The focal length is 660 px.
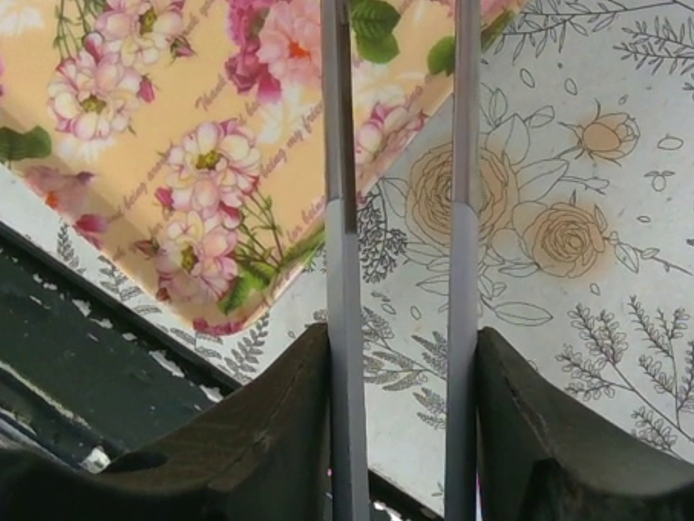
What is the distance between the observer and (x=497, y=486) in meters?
0.098

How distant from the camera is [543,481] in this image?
0.219ft

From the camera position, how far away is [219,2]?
24.6 centimetres

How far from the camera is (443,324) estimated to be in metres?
0.244

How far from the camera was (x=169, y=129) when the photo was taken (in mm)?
257

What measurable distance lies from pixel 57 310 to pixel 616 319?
21.9 centimetres

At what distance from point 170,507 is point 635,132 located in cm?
21.7

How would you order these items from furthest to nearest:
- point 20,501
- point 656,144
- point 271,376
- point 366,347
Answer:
point 366,347 → point 656,144 → point 271,376 → point 20,501

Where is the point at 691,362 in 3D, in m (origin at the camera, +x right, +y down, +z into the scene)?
(0.123, 0.036, 0.225)

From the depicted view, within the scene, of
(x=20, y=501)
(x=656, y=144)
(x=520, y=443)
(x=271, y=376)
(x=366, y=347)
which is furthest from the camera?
(x=366, y=347)

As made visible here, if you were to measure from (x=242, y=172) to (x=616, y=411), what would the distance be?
163 mm

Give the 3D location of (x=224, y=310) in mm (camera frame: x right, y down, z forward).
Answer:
(-46, 19, 256)

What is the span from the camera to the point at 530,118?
9.04 inches

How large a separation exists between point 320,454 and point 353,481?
0.049 feet

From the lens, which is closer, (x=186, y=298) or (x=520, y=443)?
(x=520, y=443)

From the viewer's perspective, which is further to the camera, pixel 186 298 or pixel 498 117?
pixel 186 298

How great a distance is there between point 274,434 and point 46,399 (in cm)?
23.2

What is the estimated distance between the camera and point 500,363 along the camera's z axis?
112 mm

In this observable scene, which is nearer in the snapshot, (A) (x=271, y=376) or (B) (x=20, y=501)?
(B) (x=20, y=501)

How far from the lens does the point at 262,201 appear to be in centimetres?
25.2

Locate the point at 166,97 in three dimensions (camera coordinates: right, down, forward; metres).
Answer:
(-0.067, -0.061, 0.256)

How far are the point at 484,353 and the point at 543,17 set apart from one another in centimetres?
15.2

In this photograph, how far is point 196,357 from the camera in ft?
0.894
